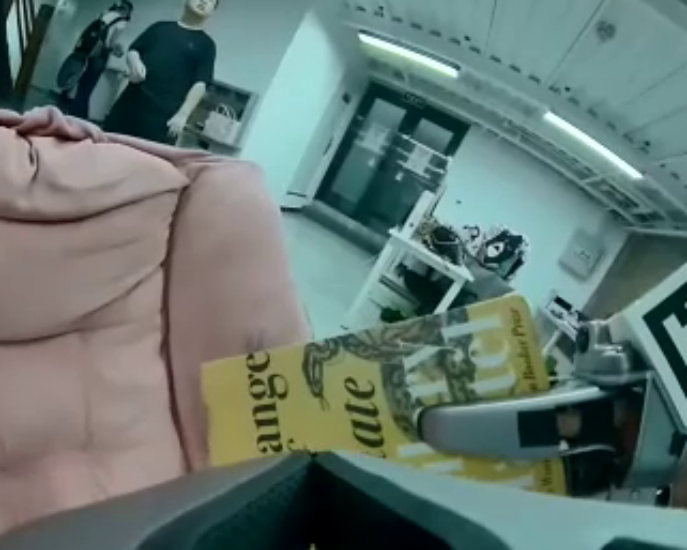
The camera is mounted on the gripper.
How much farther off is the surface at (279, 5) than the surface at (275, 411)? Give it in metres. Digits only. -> 2.68
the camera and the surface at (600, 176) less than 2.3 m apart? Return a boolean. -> false
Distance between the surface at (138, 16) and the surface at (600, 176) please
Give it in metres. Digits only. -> 6.36
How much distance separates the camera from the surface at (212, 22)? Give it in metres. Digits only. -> 3.02
